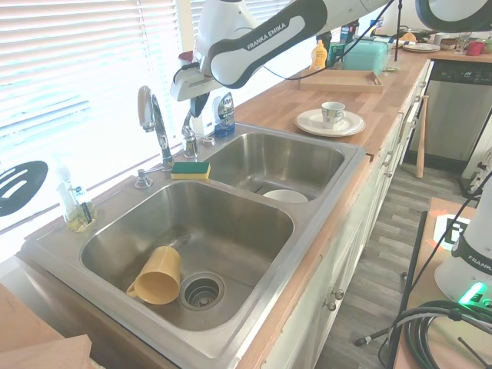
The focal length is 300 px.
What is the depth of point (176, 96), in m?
0.748
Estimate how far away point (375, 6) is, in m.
0.516
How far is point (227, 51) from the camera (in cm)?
58.7
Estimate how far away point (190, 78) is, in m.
0.728
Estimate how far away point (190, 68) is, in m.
0.721
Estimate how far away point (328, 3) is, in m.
0.507
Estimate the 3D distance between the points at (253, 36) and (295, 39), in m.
0.078
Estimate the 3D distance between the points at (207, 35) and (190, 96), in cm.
16.3
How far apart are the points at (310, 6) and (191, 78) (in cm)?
33.3
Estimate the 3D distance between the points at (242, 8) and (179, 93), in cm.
23.9
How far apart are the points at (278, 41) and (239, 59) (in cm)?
8.3
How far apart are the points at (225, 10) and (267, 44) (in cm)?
14.5
